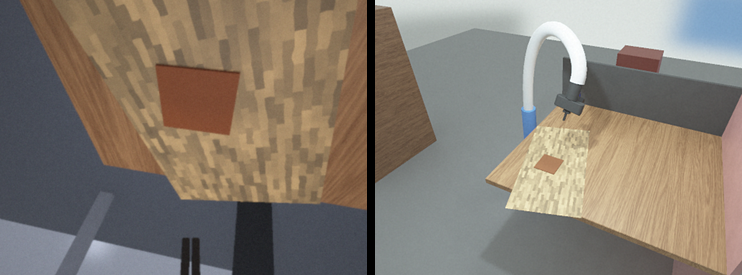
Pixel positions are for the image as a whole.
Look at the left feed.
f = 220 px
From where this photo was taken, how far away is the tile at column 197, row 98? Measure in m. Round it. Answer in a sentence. The camera sees the tile at column 197, row 98 at a depth of 0.3 m.
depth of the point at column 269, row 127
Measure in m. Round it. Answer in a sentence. The distance between the lens and the point at column 269, row 127 is 0.3 m.
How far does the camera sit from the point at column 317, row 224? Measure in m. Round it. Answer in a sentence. The point at column 317, row 224 sits 2.1 m from the camera.
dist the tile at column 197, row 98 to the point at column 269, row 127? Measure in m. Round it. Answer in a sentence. Taking depth into account, the tile at column 197, row 98 and the point at column 269, row 127 are 0.1 m apart.
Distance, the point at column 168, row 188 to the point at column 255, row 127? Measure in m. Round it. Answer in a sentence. A string stretched from the point at column 168, row 188 to the point at column 255, row 127 would measure 2.0 m.
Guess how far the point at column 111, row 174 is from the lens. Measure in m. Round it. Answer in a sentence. The depth of the point at column 111, row 174 is 2.3 m.
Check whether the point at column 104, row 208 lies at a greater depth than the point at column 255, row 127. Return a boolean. true
